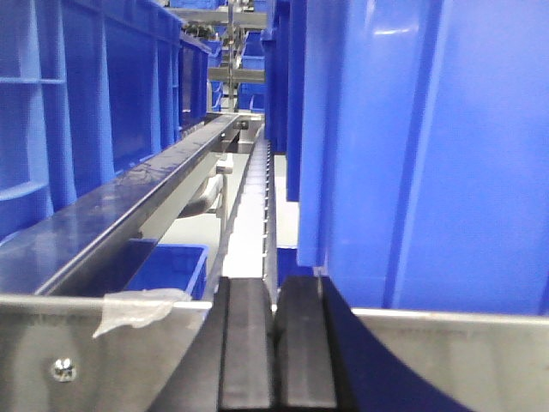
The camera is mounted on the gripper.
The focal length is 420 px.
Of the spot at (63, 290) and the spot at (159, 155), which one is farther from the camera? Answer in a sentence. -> The spot at (159, 155) sits farther back.
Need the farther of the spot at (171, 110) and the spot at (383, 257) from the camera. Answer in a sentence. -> The spot at (171, 110), it's more distant.
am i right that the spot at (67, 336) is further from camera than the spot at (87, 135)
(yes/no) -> No
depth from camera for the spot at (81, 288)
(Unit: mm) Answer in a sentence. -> It's 209 mm away.
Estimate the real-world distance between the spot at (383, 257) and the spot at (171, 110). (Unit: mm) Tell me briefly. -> Somewhere around 408 mm.
